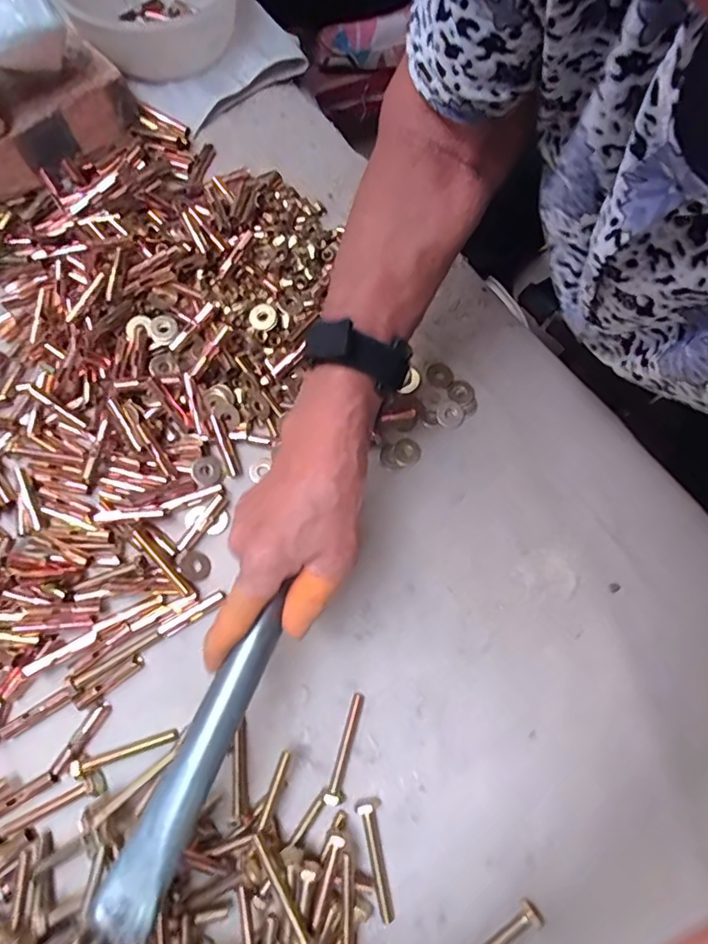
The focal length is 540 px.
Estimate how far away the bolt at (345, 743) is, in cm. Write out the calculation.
Edge pixels: (356, 693), (332, 807)
Physical size ≈ 7.6 cm
Apparent size = √((356 − 332)² + (807 − 693)²) = 116 px
Depth = focal length × physical size ÷ apparent size = 540 × 7.6 ÷ 116 = 35.4 cm
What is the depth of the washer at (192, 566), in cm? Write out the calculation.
Edge pixels: (185, 553), (205, 579)
Physical size ≈ 2.4 cm
Apparent size = √((205 − 185)² + (579 − 553)²) = 33 px
Depth = focal length × physical size ÷ apparent size = 540 × 2.4 ÷ 33 = 39.3 cm
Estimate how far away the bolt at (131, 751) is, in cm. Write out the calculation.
Edge pixels: (70, 773), (179, 731)
Physical size ≈ 7.6 cm
Apparent size = √((179 − 70)² + (773 − 731)²) = 117 px
Depth = focal length × physical size ÷ apparent size = 540 × 7.6 ÷ 117 = 35.1 cm
